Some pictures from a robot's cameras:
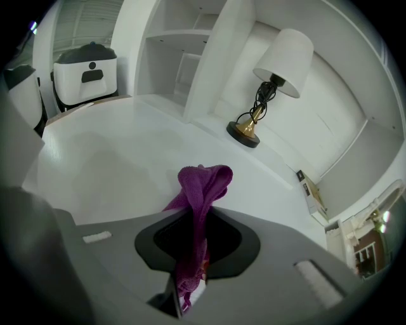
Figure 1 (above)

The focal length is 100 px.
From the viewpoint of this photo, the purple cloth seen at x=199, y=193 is 99 mm away.
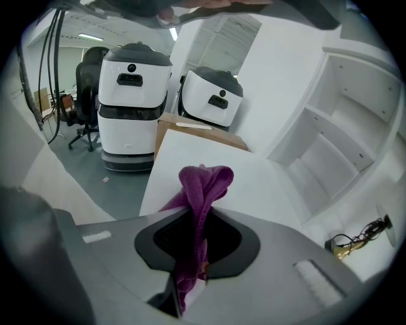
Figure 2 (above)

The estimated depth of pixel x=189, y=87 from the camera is 633 mm.
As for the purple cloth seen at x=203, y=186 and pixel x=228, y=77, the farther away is pixel x=228, y=77.
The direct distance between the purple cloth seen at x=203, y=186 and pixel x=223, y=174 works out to 27 mm.
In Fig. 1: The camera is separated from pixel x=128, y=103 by 262 mm.
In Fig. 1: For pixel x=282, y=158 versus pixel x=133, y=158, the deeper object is pixel x=282, y=158.
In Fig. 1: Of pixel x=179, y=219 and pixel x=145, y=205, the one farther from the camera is pixel x=145, y=205.
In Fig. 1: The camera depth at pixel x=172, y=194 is 128 mm.
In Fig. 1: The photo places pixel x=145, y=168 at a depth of 140 mm.
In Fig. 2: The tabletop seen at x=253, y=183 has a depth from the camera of 215 mm.
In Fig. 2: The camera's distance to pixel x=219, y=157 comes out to 243 mm.
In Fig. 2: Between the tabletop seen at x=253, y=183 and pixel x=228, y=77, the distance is 754 mm.
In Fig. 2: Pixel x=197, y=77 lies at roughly 561 mm from the camera.
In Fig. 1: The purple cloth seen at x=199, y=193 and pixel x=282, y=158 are 480 mm apart.
